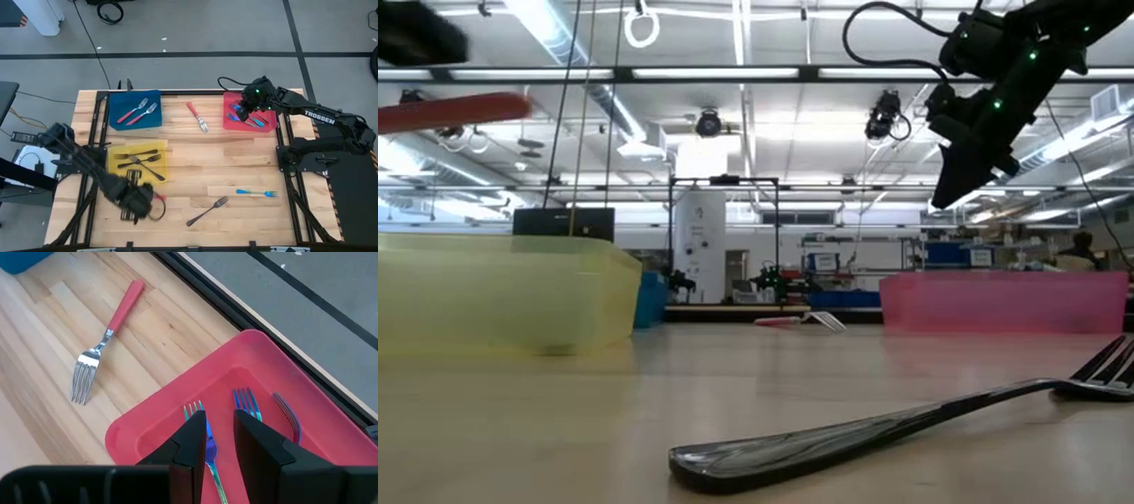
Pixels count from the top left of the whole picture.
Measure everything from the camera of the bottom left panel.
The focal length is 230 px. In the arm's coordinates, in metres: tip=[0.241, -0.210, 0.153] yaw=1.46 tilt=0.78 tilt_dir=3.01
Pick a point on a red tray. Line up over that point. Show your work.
Red tray: pixel (153, 423)
Going straight down, the gripper lands at: (207, 453)
Offset right in the image ≈ -0.063 m
Offset up in the image ≈ 0.033 m
Image right, in the arm's axes = (cos(yaw), sin(yaw)) = (cos(1.46), sin(1.46)) = (0.111, 0.994)
Image up, in the arm's axes = (-sin(yaw), cos(yaw)) = (-0.994, 0.111)
Move = offset right · image right + offset up · image up = -0.063 · (0.111, 0.994) + 0.033 · (-0.994, 0.111) = (-0.040, -0.059) m
New position = tip + move = (0.241, -0.210) + (-0.040, -0.059) = (0.201, -0.269) m
Length of the move = √((-0.040)² + (-0.059)²) = 0.071 m
Lined up already (within 0.02 m)? 0.071 ≥ 0.02, so no
